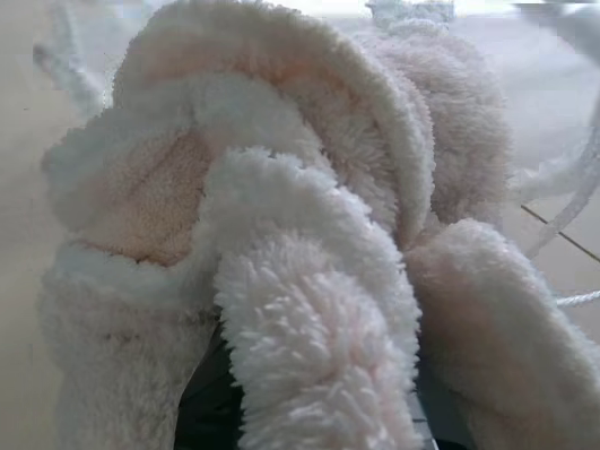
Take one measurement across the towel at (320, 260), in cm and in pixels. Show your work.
Actual size ≈ 9.0 cm
Endpoints: (55, 260), (527, 260)
Size in the image = 527 - 55 = 472 px
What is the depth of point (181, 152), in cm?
8.2
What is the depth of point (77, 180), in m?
0.088
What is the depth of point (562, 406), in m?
0.064
